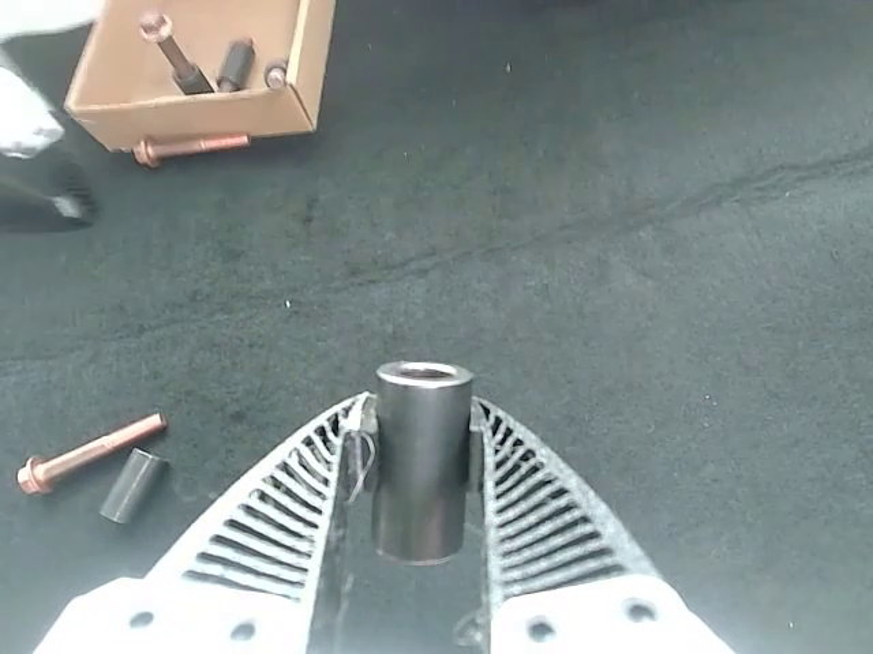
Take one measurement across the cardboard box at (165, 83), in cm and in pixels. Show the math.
True size ≈ 16.2 cm
Edges: (71, 83), (322, 83)
Size in pixels = 322 − 71 = 251 px
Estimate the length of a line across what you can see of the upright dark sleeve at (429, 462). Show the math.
True size ≈ 2.0 cm
Edges: (376, 461), (471, 464)
Size in pixels = √((471 − 376)² + (464 − 461)²) = 95 px
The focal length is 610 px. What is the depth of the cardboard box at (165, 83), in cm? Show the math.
Depth = focal length × true size ÷ size in pixels = 610 × 16.2 ÷ 251 = 39.4 cm
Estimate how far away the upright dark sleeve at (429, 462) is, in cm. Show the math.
Depth = focal length × true size ÷ size in pixels = 610 × 2.0 ÷ 95 = 12.8 cm
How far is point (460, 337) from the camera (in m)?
0.318
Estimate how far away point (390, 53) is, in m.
0.418
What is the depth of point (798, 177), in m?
0.325
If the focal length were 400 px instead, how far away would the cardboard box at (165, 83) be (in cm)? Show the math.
Depth = focal length × true size ÷ size in pixels = 400 × 16.2 ÷ 251 = 25.8 cm
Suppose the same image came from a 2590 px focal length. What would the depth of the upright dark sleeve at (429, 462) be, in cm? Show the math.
Depth = focal length × true size ÷ size in pixels = 2590 × 2.0 ÷ 95 = 54.5 cm
